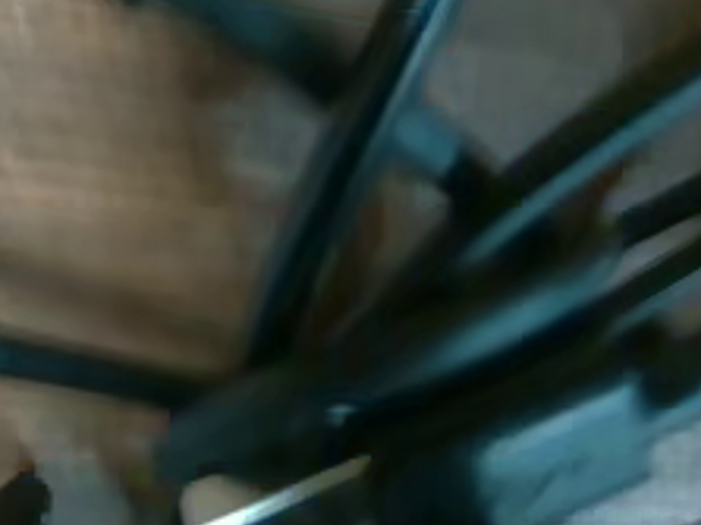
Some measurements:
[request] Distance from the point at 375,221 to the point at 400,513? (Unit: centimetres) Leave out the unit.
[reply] 2.5
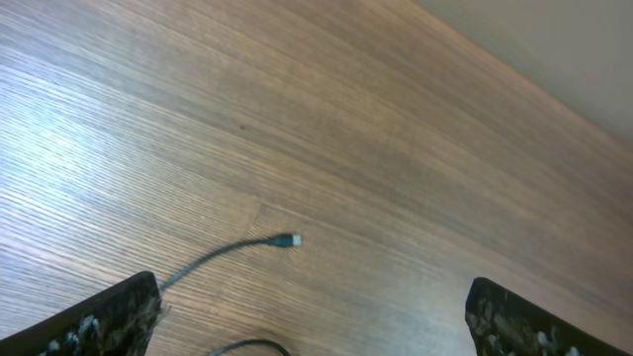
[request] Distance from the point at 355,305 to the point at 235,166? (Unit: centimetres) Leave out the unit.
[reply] 15.9
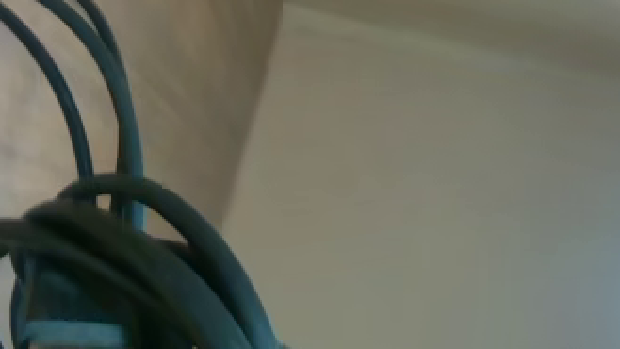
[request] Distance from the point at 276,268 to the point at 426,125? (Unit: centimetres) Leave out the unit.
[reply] 30.0
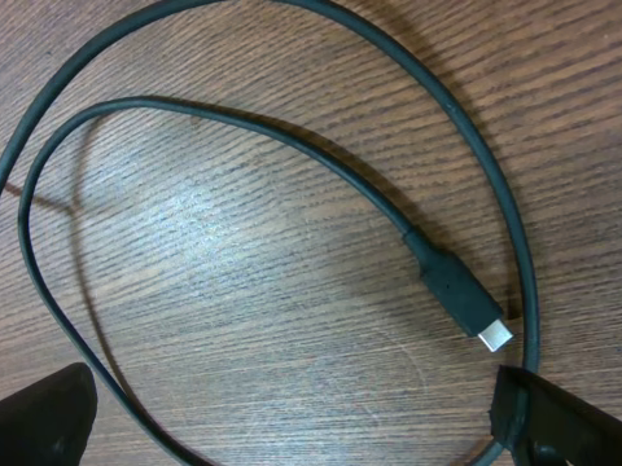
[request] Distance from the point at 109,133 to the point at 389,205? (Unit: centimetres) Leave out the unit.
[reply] 11.3
